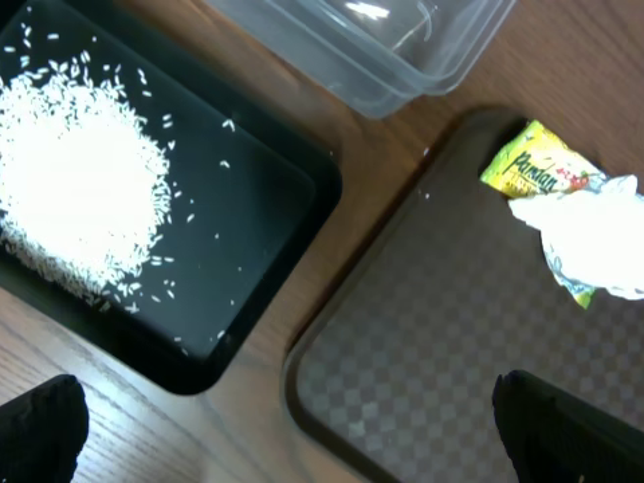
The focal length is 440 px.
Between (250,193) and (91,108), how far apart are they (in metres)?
0.128

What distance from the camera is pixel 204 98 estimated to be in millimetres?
315

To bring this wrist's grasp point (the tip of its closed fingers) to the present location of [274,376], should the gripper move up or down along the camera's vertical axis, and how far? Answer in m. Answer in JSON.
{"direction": "down", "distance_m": 0.067}

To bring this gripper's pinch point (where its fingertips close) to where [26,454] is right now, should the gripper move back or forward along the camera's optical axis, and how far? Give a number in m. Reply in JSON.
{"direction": "back", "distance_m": 0.022}

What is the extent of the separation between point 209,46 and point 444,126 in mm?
195

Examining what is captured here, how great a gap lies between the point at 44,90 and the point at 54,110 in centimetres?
1.6

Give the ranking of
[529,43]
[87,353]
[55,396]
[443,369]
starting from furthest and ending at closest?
[529,43], [443,369], [87,353], [55,396]

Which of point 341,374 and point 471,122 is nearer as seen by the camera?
point 341,374

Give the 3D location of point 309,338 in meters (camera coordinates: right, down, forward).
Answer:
(-0.010, 0.072, 0.325)

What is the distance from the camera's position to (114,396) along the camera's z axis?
0.979ft

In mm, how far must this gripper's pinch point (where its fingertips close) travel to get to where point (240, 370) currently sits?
237

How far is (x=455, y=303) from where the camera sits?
1.148 feet

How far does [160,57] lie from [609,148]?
1.246 ft

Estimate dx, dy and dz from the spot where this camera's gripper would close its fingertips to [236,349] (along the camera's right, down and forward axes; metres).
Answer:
(-0.052, 0.042, 0.209)

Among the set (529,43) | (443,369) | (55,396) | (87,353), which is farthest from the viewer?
(529,43)

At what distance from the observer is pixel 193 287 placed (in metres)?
0.309

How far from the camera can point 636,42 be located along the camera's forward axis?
0.406 metres

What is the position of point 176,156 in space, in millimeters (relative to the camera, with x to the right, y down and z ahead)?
(-106, -62, 309)

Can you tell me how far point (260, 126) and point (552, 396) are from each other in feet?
0.917

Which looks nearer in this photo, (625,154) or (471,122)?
(471,122)

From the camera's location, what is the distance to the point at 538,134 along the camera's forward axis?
13.29 inches

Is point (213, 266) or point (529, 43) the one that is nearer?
point (213, 266)

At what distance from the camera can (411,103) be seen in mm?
354

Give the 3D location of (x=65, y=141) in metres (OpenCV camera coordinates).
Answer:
(-0.181, -0.070, 0.292)

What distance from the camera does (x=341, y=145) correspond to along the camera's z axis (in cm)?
34.1

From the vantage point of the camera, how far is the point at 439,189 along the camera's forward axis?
0.352 metres

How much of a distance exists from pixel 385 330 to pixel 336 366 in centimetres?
4.7
